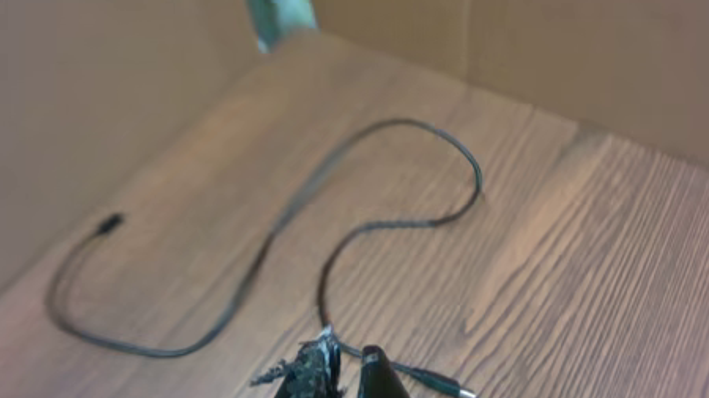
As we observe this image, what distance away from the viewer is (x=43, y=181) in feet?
1.539

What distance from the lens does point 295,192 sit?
511 mm

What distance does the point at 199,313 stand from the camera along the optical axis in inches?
17.67

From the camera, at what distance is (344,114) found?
564mm

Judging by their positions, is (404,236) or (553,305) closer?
(553,305)

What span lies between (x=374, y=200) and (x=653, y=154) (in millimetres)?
268

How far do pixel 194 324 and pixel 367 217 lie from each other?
0.180 m

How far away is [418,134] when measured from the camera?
0.534 metres

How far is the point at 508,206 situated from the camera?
1.545 ft

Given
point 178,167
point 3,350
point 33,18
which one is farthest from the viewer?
point 178,167

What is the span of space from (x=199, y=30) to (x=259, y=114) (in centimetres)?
10.9

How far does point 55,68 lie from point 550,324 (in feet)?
1.529

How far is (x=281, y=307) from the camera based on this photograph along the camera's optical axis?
0.442m

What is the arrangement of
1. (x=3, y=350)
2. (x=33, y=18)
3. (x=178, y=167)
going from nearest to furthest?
(x=33, y=18) → (x=3, y=350) → (x=178, y=167)

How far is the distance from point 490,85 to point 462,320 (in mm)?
267

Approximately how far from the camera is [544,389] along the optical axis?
378 millimetres

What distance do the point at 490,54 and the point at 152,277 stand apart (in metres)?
0.399

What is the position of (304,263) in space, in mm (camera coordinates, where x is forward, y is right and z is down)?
(464, -45, 58)

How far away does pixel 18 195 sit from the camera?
0.455 metres

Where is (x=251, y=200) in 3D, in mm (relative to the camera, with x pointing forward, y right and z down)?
(512, -103, 1)

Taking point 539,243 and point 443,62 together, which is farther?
point 443,62

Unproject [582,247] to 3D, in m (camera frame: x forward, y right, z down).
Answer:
(0.438, 0.195, 0.042)
